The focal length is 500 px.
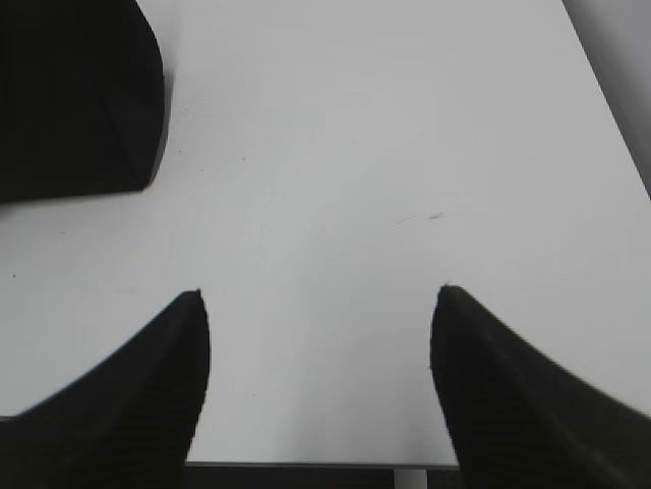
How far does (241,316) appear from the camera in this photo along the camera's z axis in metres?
0.342

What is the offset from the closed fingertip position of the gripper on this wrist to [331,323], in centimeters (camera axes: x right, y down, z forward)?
(0.3, 4.1, 21.7)

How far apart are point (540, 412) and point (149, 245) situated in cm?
34.3

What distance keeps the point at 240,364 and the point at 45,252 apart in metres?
0.173

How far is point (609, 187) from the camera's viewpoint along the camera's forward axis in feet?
1.279

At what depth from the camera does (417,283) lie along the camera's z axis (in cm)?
35.2

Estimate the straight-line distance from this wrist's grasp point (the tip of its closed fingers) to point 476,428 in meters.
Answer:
0.041

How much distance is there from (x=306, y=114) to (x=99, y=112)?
17.5 cm

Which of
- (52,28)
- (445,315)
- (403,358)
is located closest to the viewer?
(445,315)

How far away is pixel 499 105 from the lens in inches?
17.28

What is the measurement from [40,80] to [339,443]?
276 millimetres

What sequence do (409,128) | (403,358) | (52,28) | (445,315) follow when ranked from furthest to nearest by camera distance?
(409,128)
(403,358)
(52,28)
(445,315)

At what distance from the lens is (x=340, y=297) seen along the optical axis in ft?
1.140

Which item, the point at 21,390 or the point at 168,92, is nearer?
the point at 21,390

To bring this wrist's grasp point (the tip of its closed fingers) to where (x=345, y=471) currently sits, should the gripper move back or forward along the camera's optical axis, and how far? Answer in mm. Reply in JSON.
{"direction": "forward", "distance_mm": 182}

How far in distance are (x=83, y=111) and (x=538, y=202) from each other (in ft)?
1.072

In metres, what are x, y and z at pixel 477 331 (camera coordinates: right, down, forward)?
(0.029, 0.020, 0.096)

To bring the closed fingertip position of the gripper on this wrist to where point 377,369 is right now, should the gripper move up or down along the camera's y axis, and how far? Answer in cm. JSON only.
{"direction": "down", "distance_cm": 6.7}

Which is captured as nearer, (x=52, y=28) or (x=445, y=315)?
(x=445, y=315)

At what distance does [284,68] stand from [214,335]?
10.30 inches

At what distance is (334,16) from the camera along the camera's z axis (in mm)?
510

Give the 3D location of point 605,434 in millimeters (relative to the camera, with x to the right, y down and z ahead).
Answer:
(36, 27, 65)

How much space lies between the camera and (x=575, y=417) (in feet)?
0.229

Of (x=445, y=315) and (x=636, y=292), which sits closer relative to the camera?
(x=445, y=315)

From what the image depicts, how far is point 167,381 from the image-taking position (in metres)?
0.092

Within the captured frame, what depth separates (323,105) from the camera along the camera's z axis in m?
0.444

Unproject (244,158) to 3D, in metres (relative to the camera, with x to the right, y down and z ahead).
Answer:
(-0.069, -0.056, 0.414)
